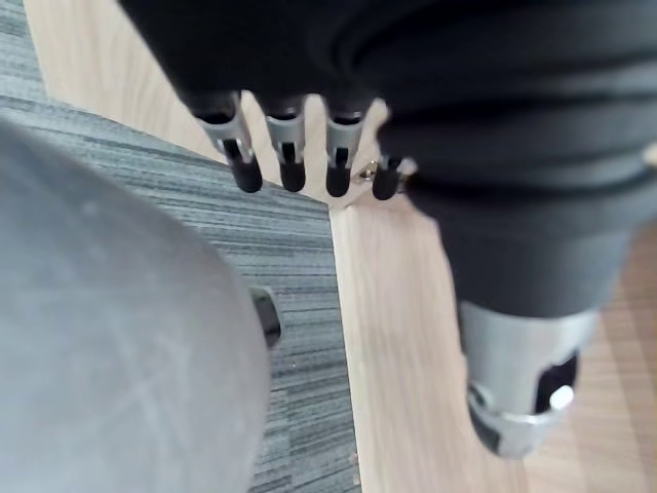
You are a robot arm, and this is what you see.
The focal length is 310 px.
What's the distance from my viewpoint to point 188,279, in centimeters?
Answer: 6.3 cm.
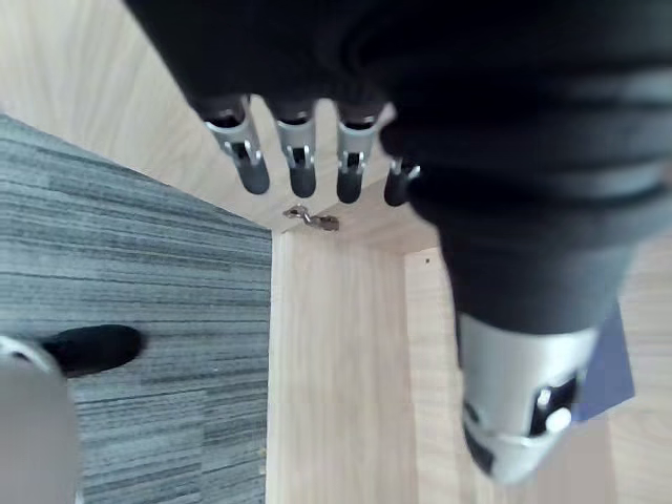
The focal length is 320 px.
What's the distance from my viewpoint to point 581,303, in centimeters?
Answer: 4.7 cm.
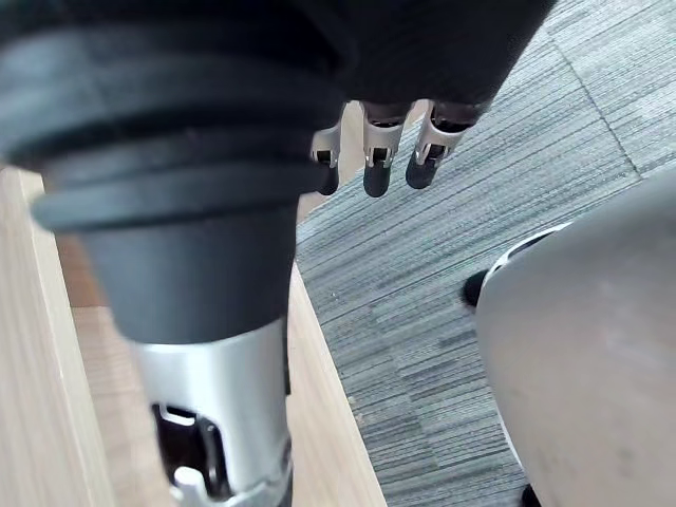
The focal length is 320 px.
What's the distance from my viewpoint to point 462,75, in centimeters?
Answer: 7.3 cm.
